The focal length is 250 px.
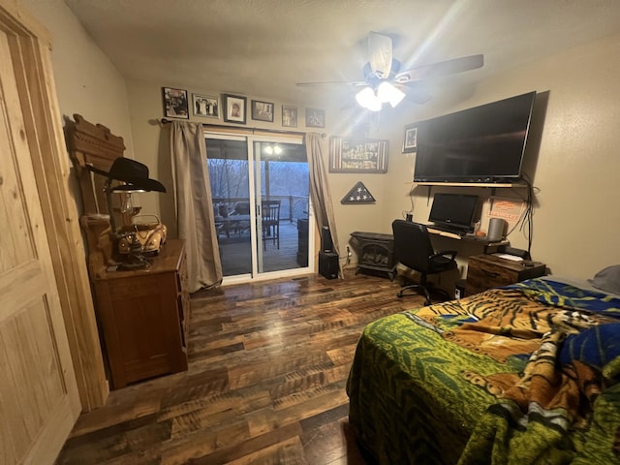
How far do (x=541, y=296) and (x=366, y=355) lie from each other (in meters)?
1.23

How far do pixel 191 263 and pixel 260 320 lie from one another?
120cm

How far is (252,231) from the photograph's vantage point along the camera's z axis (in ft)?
11.5

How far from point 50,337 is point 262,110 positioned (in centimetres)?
296

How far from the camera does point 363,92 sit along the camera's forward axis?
2049mm

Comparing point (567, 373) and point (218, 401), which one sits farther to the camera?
point (218, 401)

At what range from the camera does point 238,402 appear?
162 cm

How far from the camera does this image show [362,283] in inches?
140

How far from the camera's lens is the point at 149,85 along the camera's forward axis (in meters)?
2.79

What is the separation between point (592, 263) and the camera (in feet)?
6.57

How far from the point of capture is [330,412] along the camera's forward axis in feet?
5.11

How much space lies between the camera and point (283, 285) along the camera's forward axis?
3475 millimetres

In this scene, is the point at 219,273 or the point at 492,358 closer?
the point at 492,358

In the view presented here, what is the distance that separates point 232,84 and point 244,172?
1025 mm

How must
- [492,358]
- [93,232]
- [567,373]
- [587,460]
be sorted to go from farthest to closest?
[93,232], [492,358], [567,373], [587,460]

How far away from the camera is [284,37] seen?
191 cm

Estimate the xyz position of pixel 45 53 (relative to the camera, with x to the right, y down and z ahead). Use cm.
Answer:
(-129, -87, 122)

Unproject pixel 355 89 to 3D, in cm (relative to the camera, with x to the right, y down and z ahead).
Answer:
(42, -132, 232)

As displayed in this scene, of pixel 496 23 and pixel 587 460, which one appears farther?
pixel 496 23

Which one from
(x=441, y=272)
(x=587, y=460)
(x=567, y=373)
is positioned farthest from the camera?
(x=441, y=272)

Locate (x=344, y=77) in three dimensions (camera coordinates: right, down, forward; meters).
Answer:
(0.35, -1.60, 2.58)

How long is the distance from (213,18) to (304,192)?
7.53ft

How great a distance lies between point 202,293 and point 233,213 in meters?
1.20
